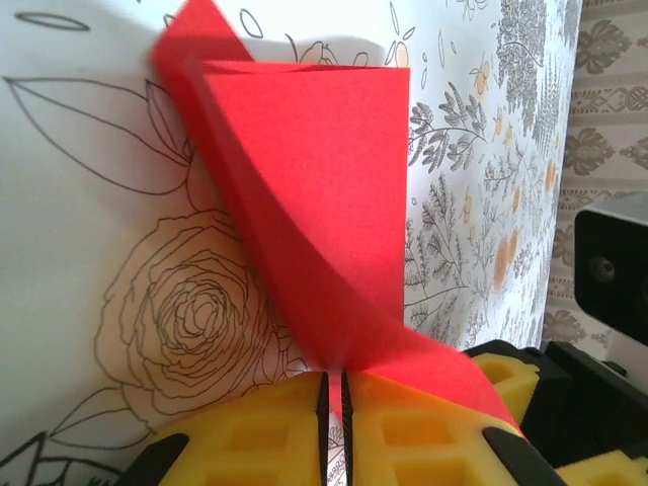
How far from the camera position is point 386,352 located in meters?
0.092

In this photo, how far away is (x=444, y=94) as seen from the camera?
15.7cm

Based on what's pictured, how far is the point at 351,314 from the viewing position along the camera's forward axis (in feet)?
0.294

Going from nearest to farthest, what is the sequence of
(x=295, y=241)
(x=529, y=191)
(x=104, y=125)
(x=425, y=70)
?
(x=104, y=125) → (x=295, y=241) → (x=425, y=70) → (x=529, y=191)

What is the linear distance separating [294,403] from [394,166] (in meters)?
0.065

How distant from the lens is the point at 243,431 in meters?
0.069

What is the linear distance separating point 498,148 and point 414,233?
126 mm

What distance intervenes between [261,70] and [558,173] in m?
0.551

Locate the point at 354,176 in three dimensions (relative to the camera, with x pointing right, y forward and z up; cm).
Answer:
(0.7, 9.5, 1.6)

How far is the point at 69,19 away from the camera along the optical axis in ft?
0.164

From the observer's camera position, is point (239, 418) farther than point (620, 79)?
No

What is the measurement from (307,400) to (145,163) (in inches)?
2.00

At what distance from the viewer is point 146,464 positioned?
0.056m

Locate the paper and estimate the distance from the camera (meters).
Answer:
(315, 203), 0.088 meters

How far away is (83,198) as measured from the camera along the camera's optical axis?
5.4 centimetres

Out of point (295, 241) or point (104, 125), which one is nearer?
point (104, 125)

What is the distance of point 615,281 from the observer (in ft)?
0.427

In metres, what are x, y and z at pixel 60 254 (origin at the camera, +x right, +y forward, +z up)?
(-0.036, 0.052, -0.001)
